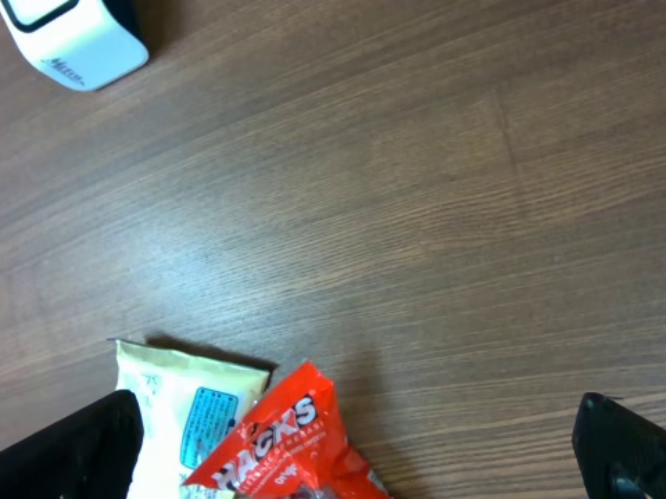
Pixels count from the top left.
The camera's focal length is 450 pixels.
Question: how far left-right is the white barcode scanner relative to the hand
Answer: Left 22.6 cm.

Question: The orange pack, left or right of the fingertips, and how much?
Answer: Left 4.6 cm.

Question: What is the depth gap between the gripper fingertips and the orange pack, along the approach direction only?
Answer: 13.0 cm.

Question: After going 41 cm forward, am I still short of the white barcode scanner? Yes or no?
Answer: No.

